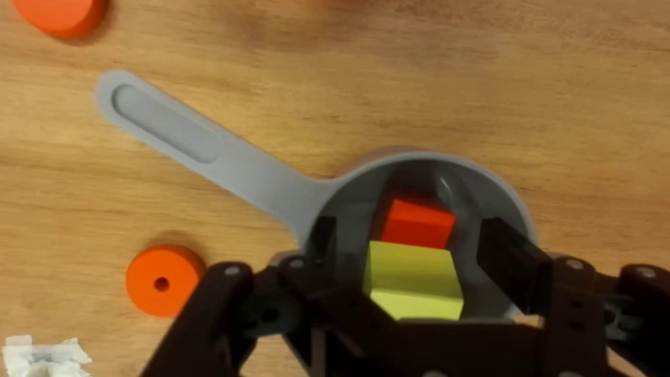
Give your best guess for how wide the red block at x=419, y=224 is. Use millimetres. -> 19 mm
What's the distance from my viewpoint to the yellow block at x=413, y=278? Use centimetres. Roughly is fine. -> 15 cm
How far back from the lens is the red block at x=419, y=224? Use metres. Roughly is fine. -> 0.17 m
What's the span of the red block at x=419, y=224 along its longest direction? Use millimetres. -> 29 mm
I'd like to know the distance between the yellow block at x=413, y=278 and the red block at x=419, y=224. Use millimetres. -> 27 mm
